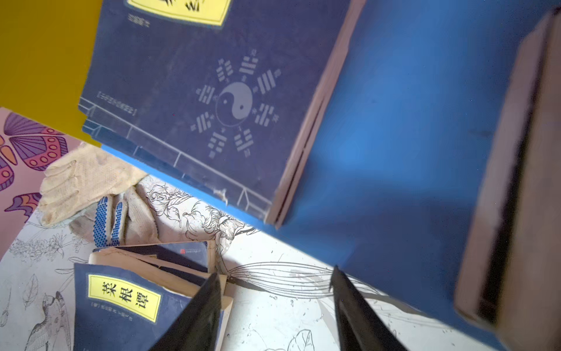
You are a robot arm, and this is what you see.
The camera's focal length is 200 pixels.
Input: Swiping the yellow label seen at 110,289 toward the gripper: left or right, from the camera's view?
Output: right
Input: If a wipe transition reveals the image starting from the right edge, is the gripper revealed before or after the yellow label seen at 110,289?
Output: before
